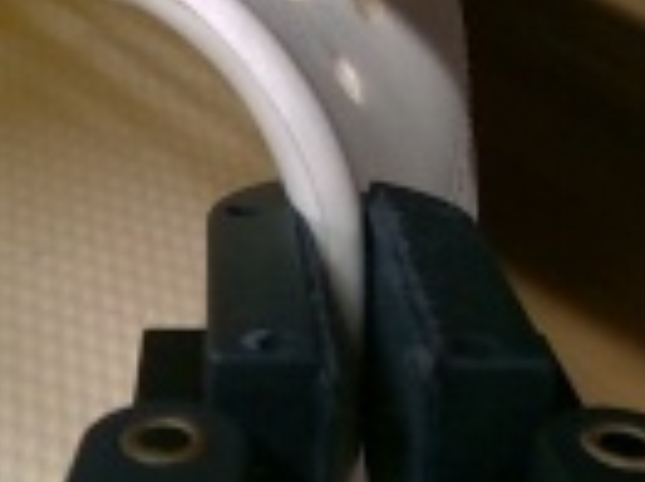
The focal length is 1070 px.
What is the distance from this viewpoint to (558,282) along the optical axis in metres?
0.239

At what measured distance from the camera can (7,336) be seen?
17.7 cm

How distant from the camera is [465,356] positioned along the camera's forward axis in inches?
2.97

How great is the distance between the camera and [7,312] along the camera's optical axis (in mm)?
178

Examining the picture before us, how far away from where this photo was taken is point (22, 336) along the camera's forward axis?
0.583ft

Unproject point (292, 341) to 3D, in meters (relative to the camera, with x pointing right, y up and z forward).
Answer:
(-0.002, -0.007, 0.077)

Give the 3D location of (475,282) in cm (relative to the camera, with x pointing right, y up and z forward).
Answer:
(1.2, -0.3, 8.6)

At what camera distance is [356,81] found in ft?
0.456

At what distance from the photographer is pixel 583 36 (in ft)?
0.941

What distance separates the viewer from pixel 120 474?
6.5 centimetres

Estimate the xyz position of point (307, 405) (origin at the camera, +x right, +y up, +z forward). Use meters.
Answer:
(-0.001, -0.011, 0.076)

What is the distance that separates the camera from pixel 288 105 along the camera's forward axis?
0.327 feet
